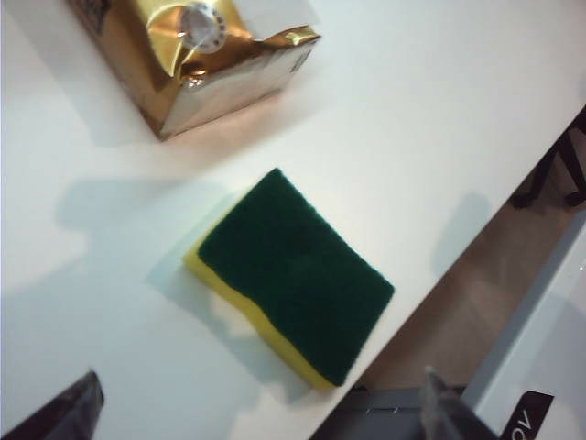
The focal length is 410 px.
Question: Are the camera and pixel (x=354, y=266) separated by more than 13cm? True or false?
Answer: True

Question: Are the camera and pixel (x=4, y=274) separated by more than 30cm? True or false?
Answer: False

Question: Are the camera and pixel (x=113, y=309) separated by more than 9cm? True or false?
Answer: True

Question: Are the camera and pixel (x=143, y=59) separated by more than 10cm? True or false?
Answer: True

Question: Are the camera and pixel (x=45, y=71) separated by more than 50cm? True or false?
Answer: False

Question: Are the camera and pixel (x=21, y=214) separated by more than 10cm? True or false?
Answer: True

